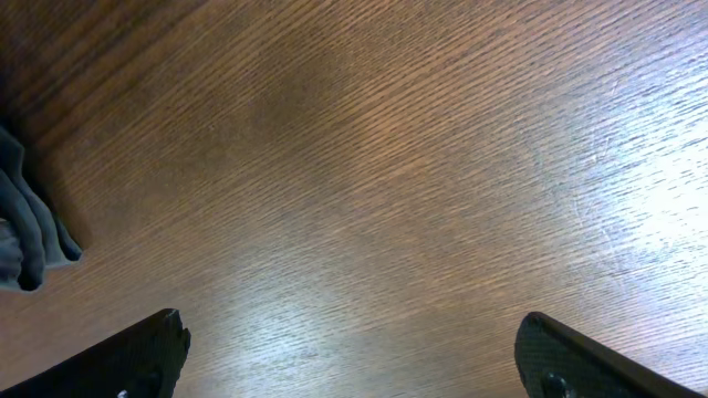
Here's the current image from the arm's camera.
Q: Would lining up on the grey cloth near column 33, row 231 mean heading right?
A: No.
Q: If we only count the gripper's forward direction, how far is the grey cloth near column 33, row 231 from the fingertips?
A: About 11.8 cm, forward only.
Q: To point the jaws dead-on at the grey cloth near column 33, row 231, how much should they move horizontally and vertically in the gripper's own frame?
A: It's 19.7 cm left and 3.9 cm down.
